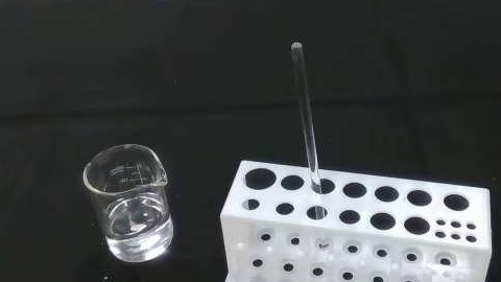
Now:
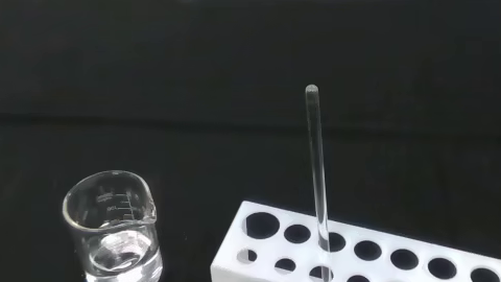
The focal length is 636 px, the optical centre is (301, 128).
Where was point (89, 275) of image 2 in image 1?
[110, 240]
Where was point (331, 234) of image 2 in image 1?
[322, 180]
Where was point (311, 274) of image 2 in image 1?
[308, 213]
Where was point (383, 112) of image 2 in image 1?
[357, 82]
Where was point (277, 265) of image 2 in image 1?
[277, 209]
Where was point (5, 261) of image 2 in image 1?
[30, 238]
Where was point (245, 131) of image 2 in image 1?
[234, 109]
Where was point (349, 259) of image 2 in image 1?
[339, 198]
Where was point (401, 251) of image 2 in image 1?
[383, 188]
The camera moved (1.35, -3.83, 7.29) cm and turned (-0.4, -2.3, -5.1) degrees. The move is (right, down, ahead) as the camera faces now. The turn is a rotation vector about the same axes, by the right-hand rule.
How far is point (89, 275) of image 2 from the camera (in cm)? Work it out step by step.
In image 1: (110, 240)
Lens distortion: small
Without the rotation = (110, 240) rotated by (0.4, 2.3, 5.1) degrees = (129, 218)
Shift in y = 218 − 275 = -57 px
Pixels from centre = 218 − 128 = 90 px
Depth = (focal length × move down − pixels from centre × move ahead) ÷ shift = (636 × (-3.83) − 90 × 7.29) ÷ (-57) = (-2435.88 − 656.1) ÷ (-57) = -3091.98 ÷ (-57) = 54.2 cm
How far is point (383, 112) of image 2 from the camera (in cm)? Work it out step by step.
In image 1: (357, 82)
Lens distortion: small
Without the rotation = (357, 82) rotated by (0.4, 2.3, 5.1) degrees = (387, 84)
Shift in y = 84 − 112 = -28 px
Pixels from centre = 84 − 128 = -44 px
Depth = (focal length × move down − pixels from centre × move ahead) ÷ shift = (636 × (-3.83) − (-44) × 7.29) ÷ (-28) = (-2435.88 − (-320.76)) ÷ (-28) = -2115.12 ÷ (-28) = 75.5 cm
